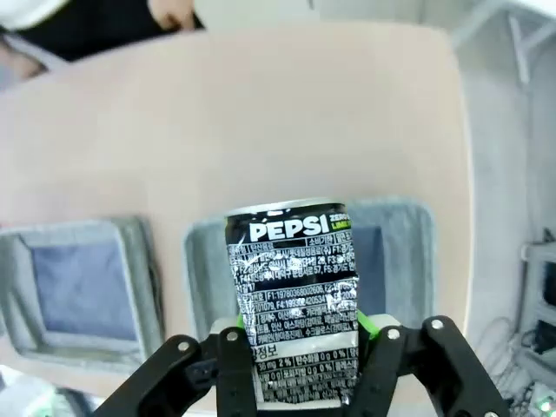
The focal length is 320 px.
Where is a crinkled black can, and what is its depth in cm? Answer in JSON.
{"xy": [291, 305], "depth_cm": 10.6}
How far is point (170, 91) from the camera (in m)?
0.419
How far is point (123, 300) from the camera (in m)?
0.429
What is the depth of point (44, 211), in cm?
43.8
